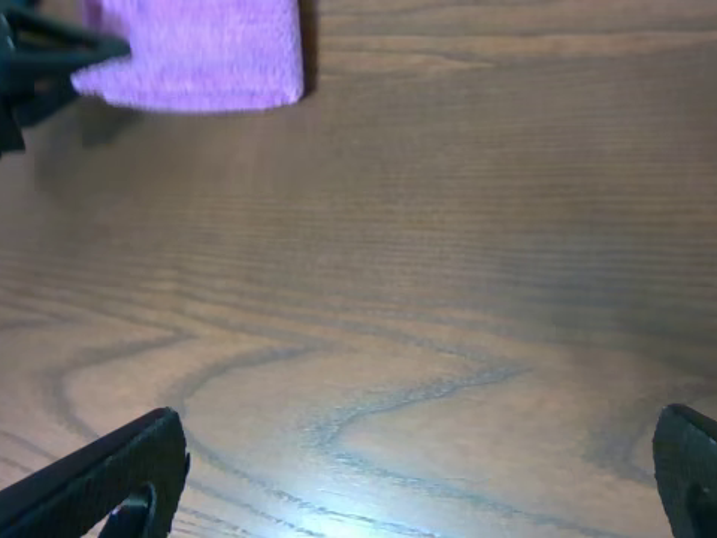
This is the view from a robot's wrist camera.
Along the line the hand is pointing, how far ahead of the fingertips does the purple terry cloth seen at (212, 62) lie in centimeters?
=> Approx. 26.3 cm.
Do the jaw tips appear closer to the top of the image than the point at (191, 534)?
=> Yes.
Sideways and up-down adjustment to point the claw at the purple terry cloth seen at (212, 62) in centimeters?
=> 13.0 cm left and 6.2 cm up to line up with the purple terry cloth seen at (212, 62).
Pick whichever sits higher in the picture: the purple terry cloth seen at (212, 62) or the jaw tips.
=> The purple terry cloth seen at (212, 62) is higher in the picture.
